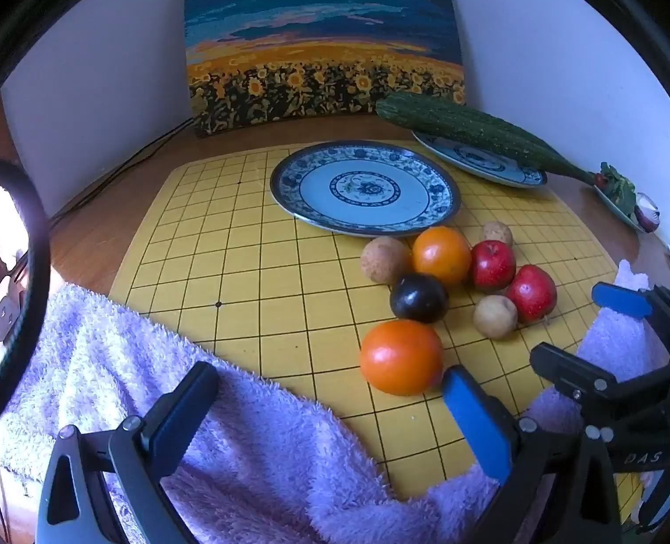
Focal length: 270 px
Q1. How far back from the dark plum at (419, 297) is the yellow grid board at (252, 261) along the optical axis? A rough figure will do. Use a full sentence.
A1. Along the viewing axis, the yellow grid board at (252, 261) lies beyond the dark plum at (419, 297) by 2 inches.

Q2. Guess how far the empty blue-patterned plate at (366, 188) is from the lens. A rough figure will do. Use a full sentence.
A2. The estimated depth of the empty blue-patterned plate at (366, 188) from the camera is 8 inches.

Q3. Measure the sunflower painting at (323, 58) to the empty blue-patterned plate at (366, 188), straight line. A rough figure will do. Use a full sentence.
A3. The vector from the sunflower painting at (323, 58) to the empty blue-patterned plate at (366, 188) has a length of 12 inches.

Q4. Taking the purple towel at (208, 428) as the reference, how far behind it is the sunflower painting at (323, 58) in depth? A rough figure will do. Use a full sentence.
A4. The additional distance from the camera to the sunflower painting at (323, 58), beyond the purple towel at (208, 428), is 10 inches.

